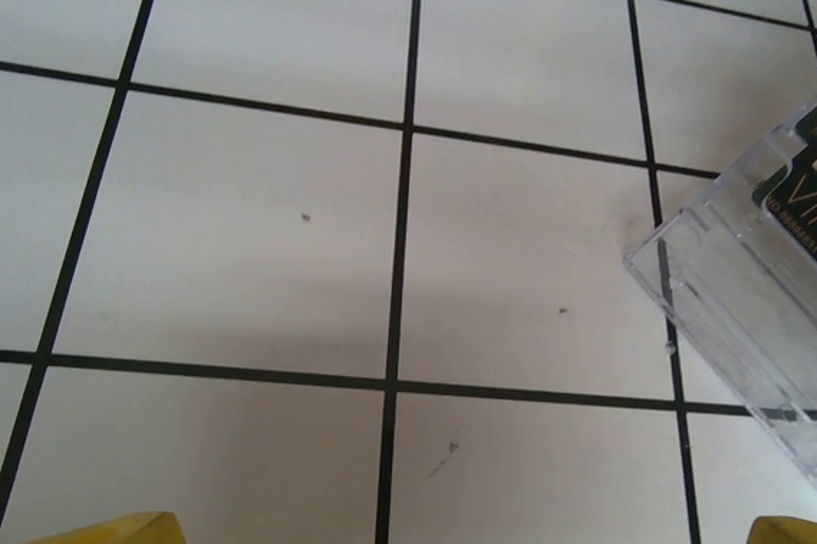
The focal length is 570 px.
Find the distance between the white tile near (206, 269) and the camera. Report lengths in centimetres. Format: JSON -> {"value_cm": 17.8}
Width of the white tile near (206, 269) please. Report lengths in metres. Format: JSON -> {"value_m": 0.093}
